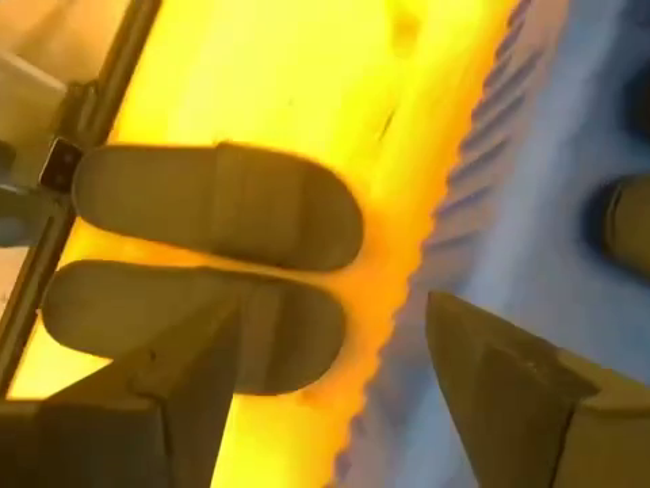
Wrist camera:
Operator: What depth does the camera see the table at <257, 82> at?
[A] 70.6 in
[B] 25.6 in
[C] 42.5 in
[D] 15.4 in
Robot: [D] 15.4 in
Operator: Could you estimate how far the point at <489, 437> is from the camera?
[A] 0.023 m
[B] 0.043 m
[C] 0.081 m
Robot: [C] 0.081 m
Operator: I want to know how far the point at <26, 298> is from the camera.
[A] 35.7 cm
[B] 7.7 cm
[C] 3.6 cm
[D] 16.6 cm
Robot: [A] 35.7 cm
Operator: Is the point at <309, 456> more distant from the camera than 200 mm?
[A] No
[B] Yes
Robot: [B] Yes
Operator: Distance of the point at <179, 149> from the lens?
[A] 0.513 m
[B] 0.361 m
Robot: [B] 0.361 m
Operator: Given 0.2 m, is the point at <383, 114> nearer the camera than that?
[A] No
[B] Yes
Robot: [A] No
